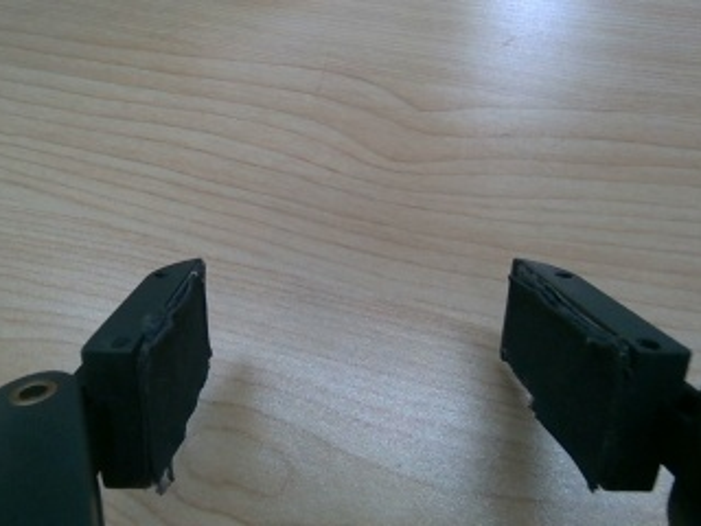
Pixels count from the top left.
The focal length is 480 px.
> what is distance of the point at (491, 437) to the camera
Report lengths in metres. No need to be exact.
Roughly 0.10m
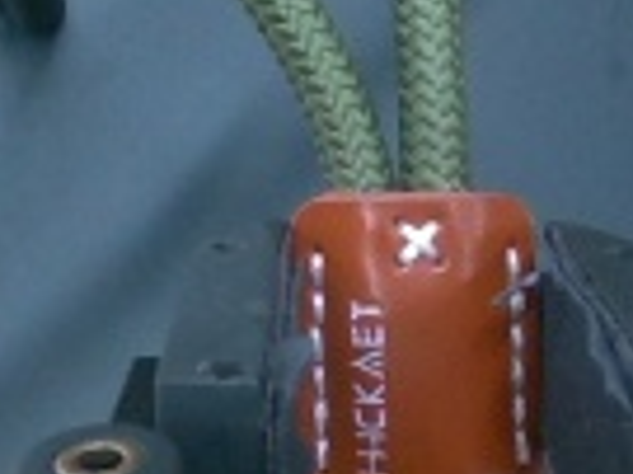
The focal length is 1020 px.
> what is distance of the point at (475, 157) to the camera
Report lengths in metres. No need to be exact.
Roughly 0.19m
